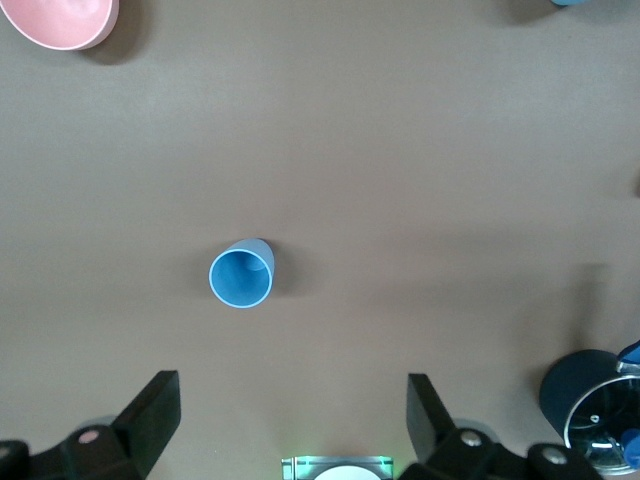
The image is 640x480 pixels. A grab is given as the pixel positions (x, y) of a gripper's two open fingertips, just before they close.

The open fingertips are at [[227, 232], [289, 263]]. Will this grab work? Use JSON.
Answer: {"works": false, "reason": "off_balance"}

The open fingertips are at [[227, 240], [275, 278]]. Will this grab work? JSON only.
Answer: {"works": true}

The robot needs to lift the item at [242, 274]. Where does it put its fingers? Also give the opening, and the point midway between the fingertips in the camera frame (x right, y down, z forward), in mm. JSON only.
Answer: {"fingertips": [[224, 244], [279, 274]], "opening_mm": 90, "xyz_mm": [-102, 26, 561]}

